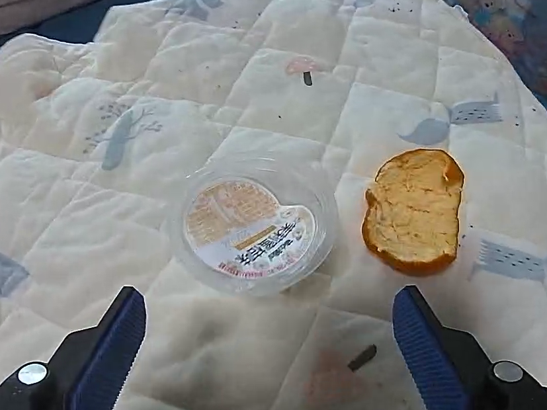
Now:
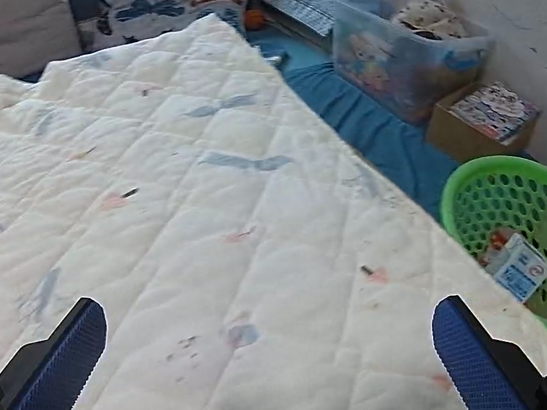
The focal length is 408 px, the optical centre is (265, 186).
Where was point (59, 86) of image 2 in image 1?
[136, 54]
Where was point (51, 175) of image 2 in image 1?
[160, 289]
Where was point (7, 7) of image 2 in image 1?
out of view
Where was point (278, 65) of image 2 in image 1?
hidden
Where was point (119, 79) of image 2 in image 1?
[248, 43]
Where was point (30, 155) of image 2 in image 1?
[101, 224]
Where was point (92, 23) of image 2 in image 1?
out of view
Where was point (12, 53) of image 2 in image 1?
out of view
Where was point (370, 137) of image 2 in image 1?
hidden
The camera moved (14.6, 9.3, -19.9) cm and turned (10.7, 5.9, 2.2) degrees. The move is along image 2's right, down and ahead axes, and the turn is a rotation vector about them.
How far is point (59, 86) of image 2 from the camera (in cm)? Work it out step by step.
In image 1: (136, 54)
Lens distortion: too large to triangulate
Depth ≈ 48.6 cm
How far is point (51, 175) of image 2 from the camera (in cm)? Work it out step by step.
In image 1: (160, 289)
Lens distortion: too large to triangulate
Depth ≈ 36.0 cm
